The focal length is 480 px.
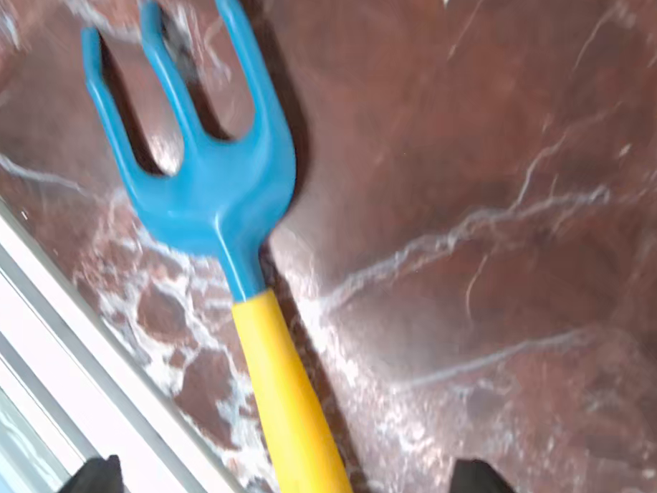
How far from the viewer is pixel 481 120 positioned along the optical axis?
16.5 cm

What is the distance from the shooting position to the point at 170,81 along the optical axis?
17.1 centimetres

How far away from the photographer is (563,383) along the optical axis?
6.90 inches

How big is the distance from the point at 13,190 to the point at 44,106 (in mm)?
38

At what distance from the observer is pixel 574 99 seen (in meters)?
0.159

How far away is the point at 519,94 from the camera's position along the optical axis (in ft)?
0.529

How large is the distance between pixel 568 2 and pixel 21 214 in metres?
0.225

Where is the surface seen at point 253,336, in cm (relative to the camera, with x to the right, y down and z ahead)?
(-2.8, 2.9, 17.5)

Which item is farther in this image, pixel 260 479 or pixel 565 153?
pixel 260 479

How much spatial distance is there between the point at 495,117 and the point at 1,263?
21.4 centimetres

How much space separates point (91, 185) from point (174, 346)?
0.072 meters

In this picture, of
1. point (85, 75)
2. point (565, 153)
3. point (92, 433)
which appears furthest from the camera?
point (92, 433)

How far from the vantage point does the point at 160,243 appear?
0.633 feet

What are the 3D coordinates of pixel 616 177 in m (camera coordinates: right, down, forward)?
(0.090, -0.021, 0.162)

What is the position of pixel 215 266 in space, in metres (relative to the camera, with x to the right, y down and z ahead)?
(-0.046, 0.007, 0.191)

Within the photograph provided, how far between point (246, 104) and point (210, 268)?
6.2cm

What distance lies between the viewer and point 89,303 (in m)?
0.204

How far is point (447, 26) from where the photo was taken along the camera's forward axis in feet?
0.528

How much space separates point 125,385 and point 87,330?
2.8cm

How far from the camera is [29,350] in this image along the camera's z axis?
212mm

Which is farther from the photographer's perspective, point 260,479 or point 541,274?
point 260,479

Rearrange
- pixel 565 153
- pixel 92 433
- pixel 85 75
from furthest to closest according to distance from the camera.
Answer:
pixel 92 433
pixel 85 75
pixel 565 153
